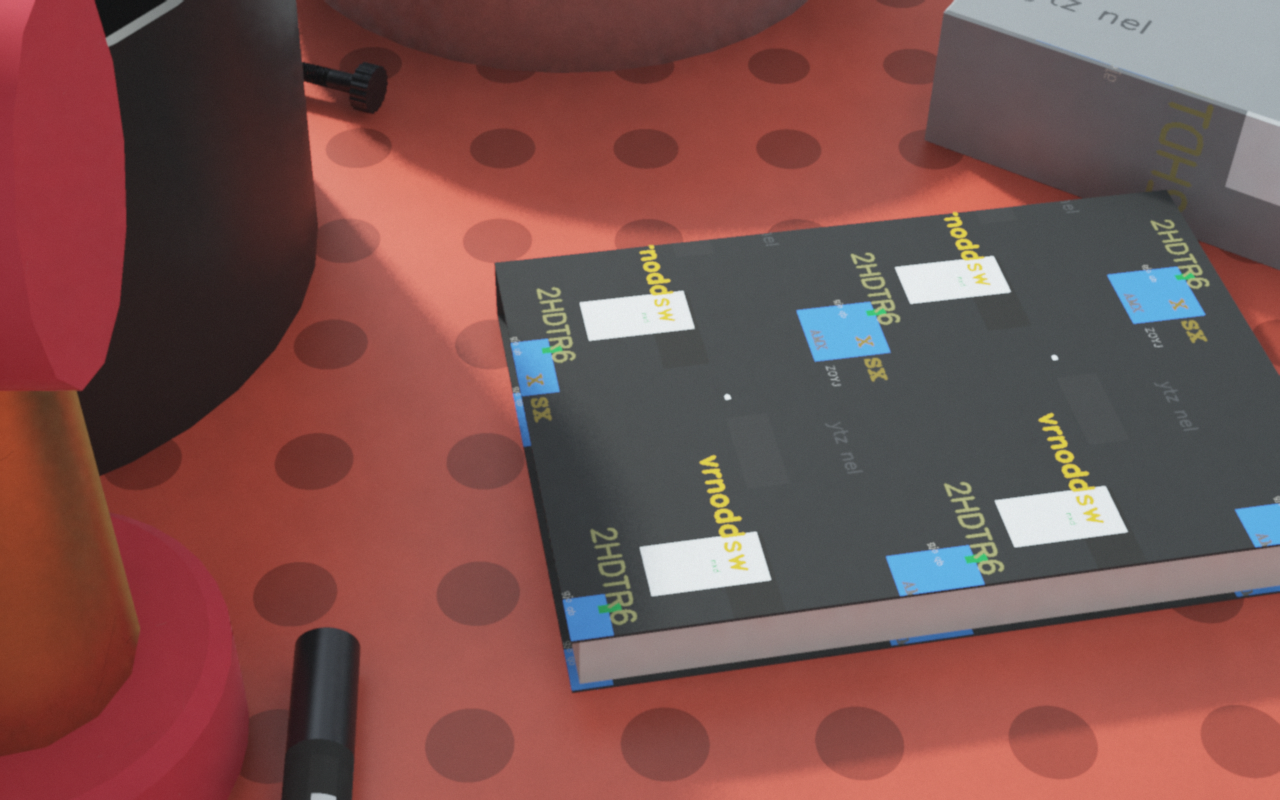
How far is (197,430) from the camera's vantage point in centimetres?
47.4

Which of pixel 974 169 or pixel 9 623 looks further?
pixel 974 169

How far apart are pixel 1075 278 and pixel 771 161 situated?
0.342 ft

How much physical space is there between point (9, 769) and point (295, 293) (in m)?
0.17

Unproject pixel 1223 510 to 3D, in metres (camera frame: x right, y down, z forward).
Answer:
(0.133, 0.025, 0.435)

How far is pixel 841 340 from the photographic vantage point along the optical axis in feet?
1.55

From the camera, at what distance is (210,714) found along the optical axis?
375 millimetres

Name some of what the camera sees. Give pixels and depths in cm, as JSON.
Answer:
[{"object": "bolt", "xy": [356, 84], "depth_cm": 55.8}]

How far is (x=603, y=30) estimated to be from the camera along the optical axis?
1.838ft

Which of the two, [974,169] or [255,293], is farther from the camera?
[974,169]

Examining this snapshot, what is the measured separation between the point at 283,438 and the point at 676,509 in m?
0.10

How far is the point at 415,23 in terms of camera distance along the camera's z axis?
22.53 inches

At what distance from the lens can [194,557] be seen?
403 mm

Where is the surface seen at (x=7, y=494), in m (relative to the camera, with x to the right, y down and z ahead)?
(-0.107, 0.016, 0.322)

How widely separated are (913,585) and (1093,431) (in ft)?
0.22

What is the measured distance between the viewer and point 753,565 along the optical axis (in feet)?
1.38

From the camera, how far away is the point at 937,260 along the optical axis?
0.50 meters

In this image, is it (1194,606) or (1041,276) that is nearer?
(1194,606)
